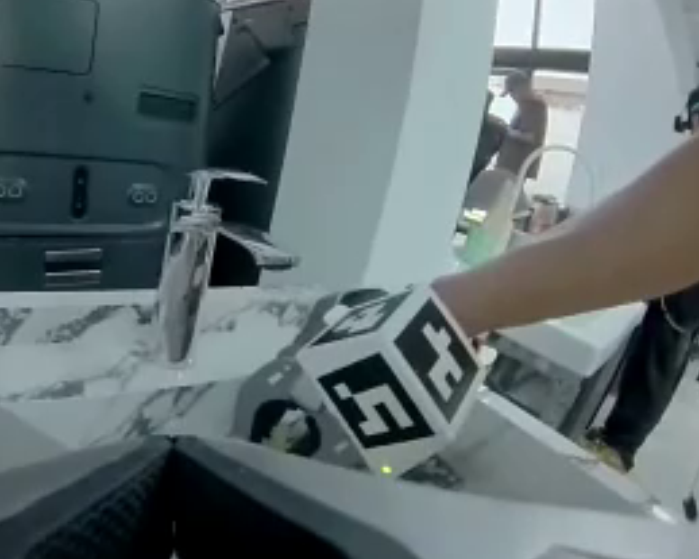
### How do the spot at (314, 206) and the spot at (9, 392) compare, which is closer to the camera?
When the spot at (314, 206) and the spot at (9, 392) are compared by distance to the camera, the closer is the spot at (9, 392).

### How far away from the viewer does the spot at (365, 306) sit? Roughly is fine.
In this image, the depth of the spot at (365, 306) is roughly 10 inches.

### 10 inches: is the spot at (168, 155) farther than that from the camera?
Yes.

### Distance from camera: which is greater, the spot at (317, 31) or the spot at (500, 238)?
Comparing the spot at (317, 31) with the spot at (500, 238), the object at greater depth is the spot at (500, 238).

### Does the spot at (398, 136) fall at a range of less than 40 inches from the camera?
Yes.

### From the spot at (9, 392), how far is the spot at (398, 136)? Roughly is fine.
The segment joining the spot at (9, 392) and the spot at (398, 136) has a length of 21 inches.

